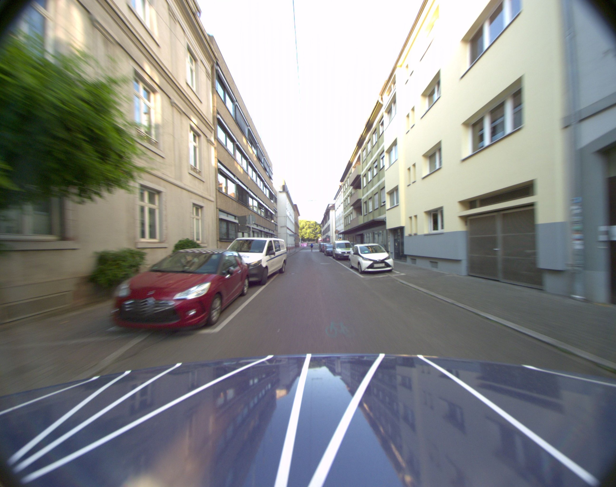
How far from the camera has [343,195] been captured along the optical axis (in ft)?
124

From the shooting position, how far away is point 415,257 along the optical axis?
40.8ft

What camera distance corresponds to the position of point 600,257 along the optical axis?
4534 mm

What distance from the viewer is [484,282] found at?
7.63m

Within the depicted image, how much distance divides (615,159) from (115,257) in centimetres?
1215

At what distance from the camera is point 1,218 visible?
11.6 feet

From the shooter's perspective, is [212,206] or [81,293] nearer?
[81,293]

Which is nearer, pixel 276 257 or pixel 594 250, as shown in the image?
pixel 594 250

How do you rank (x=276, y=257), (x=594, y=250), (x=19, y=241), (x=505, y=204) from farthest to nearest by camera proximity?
(x=276, y=257) > (x=505, y=204) > (x=594, y=250) > (x=19, y=241)

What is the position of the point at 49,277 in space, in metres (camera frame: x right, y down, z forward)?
(-5.51, 0.66, 4.60)

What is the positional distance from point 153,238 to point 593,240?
12.3 m

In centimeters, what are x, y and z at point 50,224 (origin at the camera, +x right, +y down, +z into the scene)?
(-574, -48, 480)

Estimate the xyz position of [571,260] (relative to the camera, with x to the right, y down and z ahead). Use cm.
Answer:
(600, 34, 494)

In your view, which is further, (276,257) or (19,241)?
(276,257)

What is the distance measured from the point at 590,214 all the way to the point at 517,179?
6.03 ft

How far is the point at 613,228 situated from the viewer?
14.4 feet

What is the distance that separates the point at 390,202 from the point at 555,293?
1121 centimetres

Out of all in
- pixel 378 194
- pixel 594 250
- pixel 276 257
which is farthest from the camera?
pixel 378 194

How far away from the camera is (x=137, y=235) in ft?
22.7

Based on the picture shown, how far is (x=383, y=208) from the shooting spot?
17.4 m

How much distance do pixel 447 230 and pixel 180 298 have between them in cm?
985

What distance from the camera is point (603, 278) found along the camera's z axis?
4.54 m

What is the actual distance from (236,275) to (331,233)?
186ft
